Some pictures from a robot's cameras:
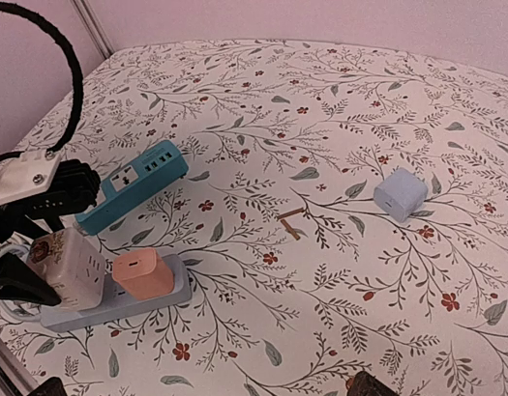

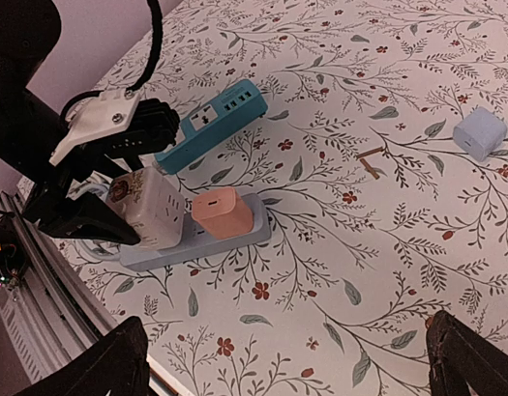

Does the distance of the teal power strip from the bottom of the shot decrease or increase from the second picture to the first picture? Decrease
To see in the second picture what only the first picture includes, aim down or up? Up
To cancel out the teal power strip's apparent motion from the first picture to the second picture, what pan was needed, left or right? Right
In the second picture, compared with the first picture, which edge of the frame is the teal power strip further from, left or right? Left
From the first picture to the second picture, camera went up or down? Down
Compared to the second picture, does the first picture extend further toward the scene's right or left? Right
